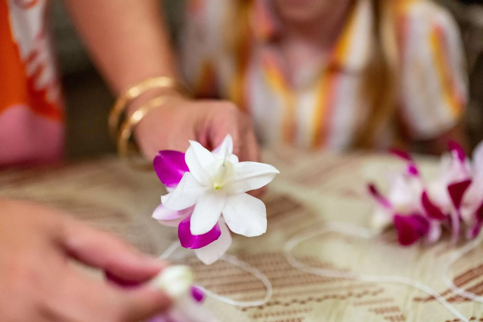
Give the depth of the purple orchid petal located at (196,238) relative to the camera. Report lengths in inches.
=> About 11.9 in.
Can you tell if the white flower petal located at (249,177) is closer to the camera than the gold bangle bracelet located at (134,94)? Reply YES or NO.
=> YES
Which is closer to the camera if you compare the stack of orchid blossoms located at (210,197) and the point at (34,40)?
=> I'd say the stack of orchid blossoms located at (210,197).
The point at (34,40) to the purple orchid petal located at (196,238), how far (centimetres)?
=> I'd say 21.7 cm.
